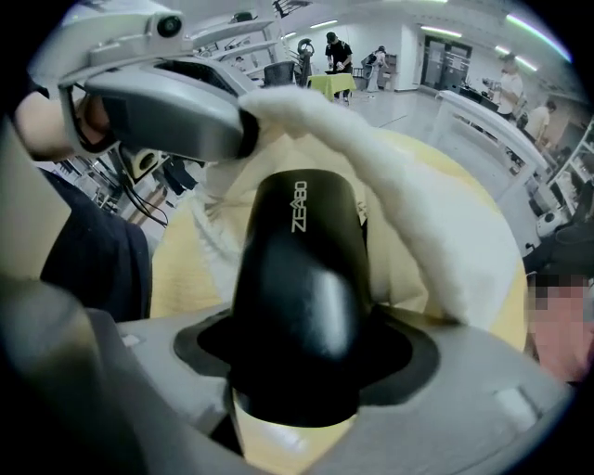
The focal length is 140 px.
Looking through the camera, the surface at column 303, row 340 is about 7.7 cm away.
